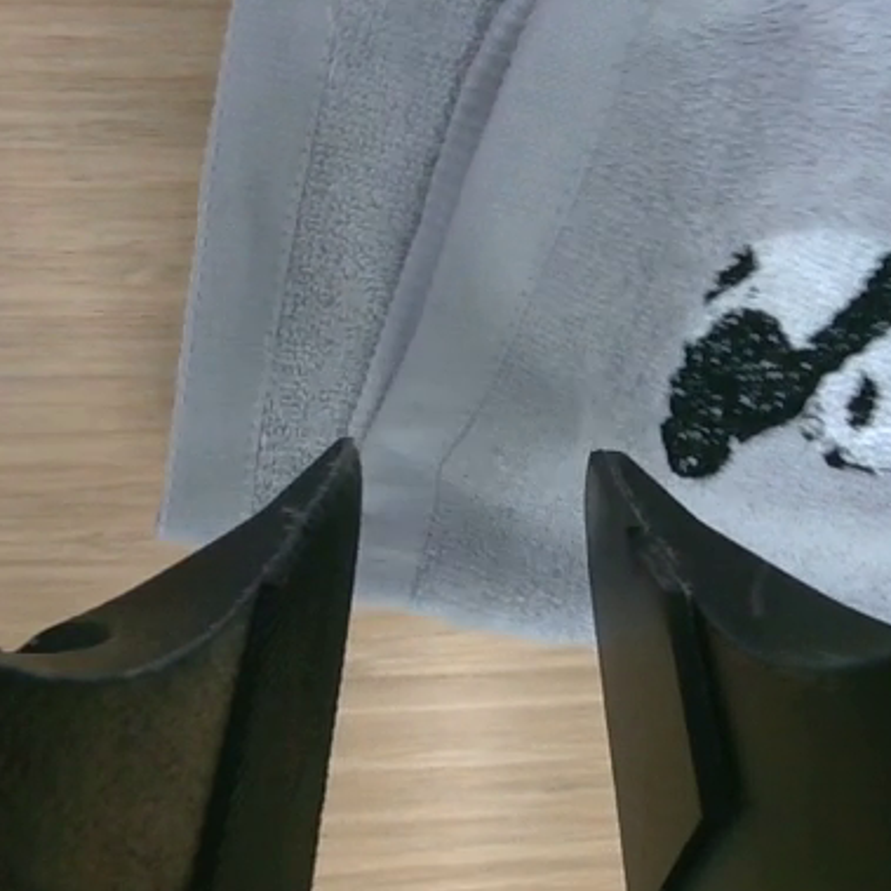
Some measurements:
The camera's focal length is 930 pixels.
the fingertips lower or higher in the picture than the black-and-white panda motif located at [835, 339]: lower
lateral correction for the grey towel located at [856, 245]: right
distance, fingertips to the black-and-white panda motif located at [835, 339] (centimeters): 7
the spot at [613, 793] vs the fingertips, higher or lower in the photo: lower
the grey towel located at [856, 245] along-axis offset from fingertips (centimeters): 3
